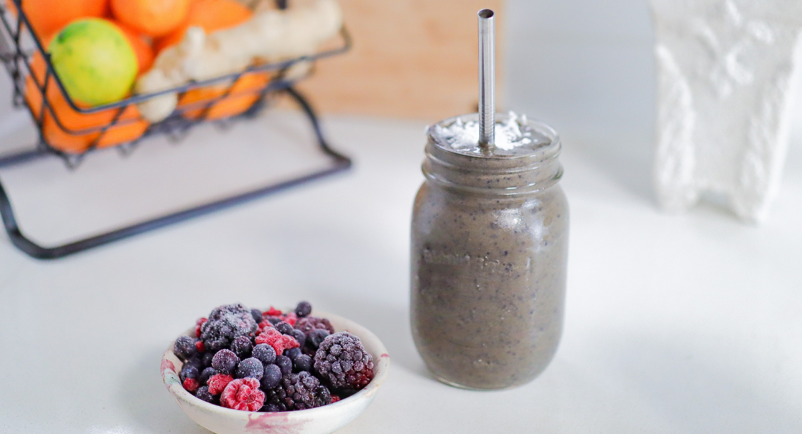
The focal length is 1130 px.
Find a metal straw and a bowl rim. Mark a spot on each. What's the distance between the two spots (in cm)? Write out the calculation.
Metal straw: at (486, 77), depth ≈ 55.1 cm
Bowl rim: at (305, 412), depth ≈ 53.1 cm
Gap across the image ≈ 18.1 cm
Depth gap = 55.1 − 53.1 = 2.0 cm
Total distance = √(gap across the image² + depth gap²) = √(18.1² + 2.0²) = 18.2 cm
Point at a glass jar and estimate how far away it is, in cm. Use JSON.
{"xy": [490, 258], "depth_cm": 57.1}
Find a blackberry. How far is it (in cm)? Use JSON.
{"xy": [297, 393], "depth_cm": 54.1}
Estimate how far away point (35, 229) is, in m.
0.793
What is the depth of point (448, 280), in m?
0.581
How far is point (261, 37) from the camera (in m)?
0.764
